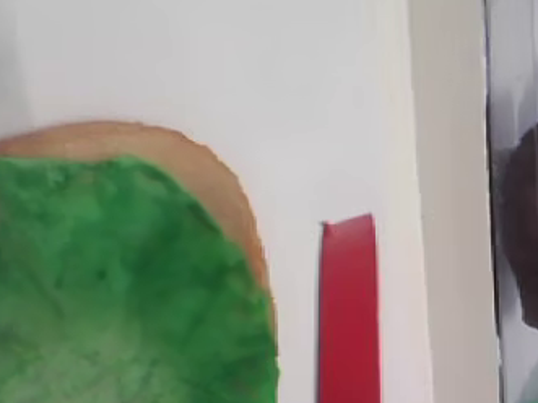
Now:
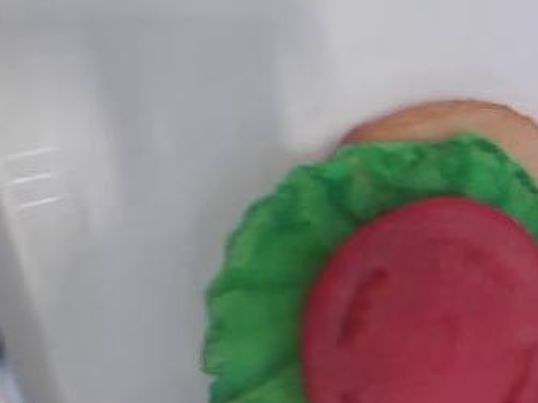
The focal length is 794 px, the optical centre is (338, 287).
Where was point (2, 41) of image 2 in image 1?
out of view
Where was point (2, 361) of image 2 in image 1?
out of view
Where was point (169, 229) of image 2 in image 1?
out of view
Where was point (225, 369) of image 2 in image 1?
out of view
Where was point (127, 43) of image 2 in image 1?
out of view
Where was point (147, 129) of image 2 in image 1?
out of view
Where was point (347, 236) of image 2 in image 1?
out of view
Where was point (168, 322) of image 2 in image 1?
out of view
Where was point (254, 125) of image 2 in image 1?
out of view
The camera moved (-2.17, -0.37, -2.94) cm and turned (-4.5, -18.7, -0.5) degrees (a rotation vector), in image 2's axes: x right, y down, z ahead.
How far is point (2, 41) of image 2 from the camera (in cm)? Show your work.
In image 1: out of view, so can't triangulate
Estimated depth ≈ 19.1 cm
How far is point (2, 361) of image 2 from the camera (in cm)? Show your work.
In image 1: out of view, so can't triangulate
Estimated depth ≈ 20.6 cm
